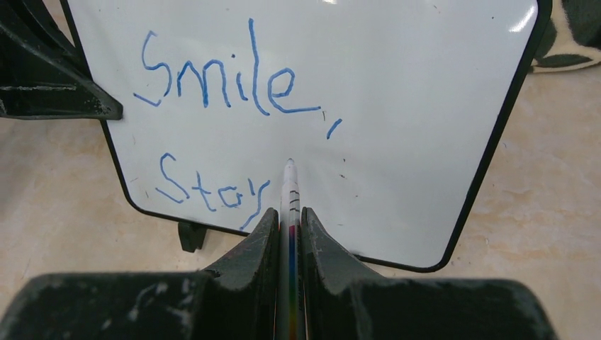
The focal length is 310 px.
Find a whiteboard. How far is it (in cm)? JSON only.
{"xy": [356, 86], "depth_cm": 19.9}
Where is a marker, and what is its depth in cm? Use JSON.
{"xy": [290, 297], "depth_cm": 8.8}
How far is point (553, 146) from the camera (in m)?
0.319
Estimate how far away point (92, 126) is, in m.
0.385
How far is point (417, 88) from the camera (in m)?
0.190
